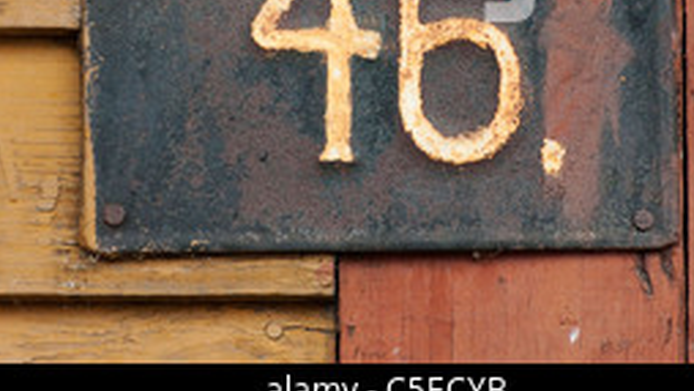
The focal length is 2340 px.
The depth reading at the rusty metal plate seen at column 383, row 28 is 40.5 in.
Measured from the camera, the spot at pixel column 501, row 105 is 40.3 in away.
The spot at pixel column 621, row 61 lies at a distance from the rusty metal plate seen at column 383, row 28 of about 4.1 in.
